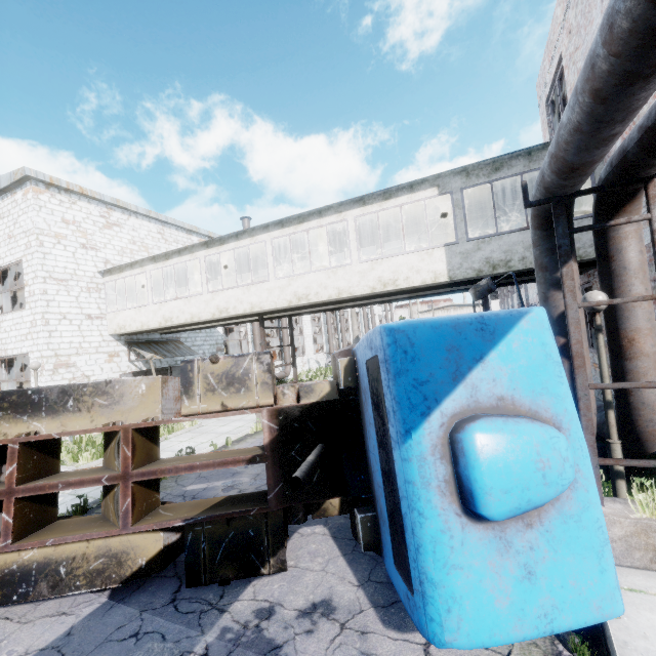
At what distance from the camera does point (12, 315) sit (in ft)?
46.8

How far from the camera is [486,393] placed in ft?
9.90

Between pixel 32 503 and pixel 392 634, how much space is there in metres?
5.06

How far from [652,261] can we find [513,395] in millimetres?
5917

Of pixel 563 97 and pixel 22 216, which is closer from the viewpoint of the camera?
pixel 563 97

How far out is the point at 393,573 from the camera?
3619 mm

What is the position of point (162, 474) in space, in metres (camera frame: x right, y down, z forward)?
(-2.29, 2.02, 4.54)

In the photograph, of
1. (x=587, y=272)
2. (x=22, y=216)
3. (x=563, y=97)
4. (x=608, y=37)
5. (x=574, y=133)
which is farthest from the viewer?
(x=22, y=216)

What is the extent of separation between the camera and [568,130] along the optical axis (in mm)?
3252

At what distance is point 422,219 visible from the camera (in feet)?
42.8

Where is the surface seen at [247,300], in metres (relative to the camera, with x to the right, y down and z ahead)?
(-3.02, -1.02, 12.30)

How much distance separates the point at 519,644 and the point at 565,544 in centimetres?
135

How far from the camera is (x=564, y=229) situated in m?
4.49

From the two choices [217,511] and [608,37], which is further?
[217,511]

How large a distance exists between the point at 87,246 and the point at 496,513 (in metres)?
18.6

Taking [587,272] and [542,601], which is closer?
[542,601]

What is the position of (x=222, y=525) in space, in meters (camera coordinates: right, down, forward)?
(-1.48, 2.79, 4.63)

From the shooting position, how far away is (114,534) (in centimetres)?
434

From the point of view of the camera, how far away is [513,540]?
2.76 meters

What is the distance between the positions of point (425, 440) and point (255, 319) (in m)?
13.4

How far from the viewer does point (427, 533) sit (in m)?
2.78

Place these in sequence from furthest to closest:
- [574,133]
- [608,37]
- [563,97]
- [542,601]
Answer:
[563,97], [574,133], [542,601], [608,37]

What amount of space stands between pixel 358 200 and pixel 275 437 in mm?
8206
